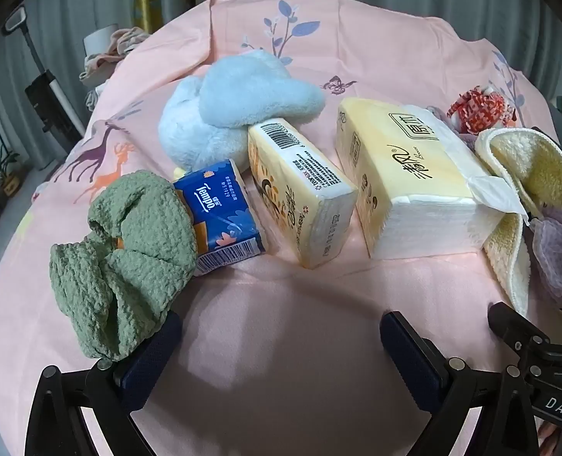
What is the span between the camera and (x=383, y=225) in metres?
0.104

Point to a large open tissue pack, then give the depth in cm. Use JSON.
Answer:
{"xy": [408, 177], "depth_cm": 9.7}

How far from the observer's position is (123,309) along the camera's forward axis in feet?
0.207

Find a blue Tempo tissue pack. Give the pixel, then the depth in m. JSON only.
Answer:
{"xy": [223, 216], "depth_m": 0.109}

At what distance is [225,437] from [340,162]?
0.190 metres

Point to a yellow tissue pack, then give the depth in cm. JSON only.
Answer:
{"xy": [304, 189], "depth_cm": 9.3}

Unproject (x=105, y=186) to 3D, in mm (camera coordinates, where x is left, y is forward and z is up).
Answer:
(152, 163, 39)

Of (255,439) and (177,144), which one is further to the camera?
(177,144)

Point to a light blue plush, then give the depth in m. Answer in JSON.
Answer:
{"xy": [230, 108], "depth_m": 0.115}

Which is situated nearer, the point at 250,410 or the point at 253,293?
the point at 250,410

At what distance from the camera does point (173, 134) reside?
0.124 meters

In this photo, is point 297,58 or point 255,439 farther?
point 297,58

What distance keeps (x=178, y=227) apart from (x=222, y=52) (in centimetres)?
51.6

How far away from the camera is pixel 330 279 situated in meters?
0.115

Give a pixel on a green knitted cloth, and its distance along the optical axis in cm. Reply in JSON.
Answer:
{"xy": [126, 262], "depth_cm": 7.5}

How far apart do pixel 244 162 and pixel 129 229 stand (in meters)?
0.082

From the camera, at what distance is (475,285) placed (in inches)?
4.28

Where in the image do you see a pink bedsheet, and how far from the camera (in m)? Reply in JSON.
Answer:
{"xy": [284, 366], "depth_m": 0.088}

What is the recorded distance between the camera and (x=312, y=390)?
81 mm

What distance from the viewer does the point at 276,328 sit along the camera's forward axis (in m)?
0.099

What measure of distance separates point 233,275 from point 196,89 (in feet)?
0.416

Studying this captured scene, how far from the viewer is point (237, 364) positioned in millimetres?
87

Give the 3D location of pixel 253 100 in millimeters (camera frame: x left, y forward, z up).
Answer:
(15, 115, 69)
